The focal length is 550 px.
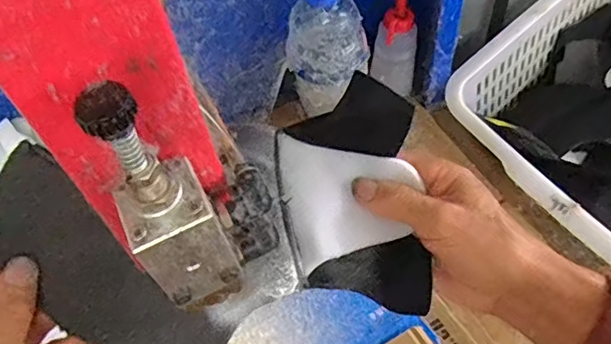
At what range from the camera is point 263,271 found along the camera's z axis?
0.331 metres

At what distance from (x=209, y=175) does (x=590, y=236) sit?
42.1 cm

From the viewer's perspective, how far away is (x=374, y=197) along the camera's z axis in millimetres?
354

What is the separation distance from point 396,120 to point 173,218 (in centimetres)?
16.8

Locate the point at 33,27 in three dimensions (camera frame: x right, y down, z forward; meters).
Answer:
(-0.082, -0.043, 0.164)

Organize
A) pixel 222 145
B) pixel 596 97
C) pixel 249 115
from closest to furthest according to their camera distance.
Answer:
pixel 222 145 < pixel 249 115 < pixel 596 97

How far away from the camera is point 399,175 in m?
0.356

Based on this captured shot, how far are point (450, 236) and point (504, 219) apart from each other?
34mm

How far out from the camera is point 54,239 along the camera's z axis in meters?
0.316

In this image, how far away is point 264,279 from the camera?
1.082 ft

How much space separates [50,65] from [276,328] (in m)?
0.373

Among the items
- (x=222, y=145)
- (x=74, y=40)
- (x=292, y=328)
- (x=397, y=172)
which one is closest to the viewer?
(x=74, y=40)

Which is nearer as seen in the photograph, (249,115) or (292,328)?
(292,328)

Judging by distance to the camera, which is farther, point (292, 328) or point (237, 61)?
point (237, 61)

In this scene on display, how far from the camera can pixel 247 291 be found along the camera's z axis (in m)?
0.329

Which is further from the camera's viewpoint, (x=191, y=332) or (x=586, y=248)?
(x=586, y=248)

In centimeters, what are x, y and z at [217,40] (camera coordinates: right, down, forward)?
(-9.3, -13.8, 57.5)

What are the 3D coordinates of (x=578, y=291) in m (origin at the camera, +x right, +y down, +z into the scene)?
(0.155, 0.068, 0.311)

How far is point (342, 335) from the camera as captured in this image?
1.618 feet

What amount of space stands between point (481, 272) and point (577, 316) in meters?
0.060

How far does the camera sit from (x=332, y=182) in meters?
0.365

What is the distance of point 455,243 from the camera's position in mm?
320

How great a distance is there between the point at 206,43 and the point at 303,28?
106mm
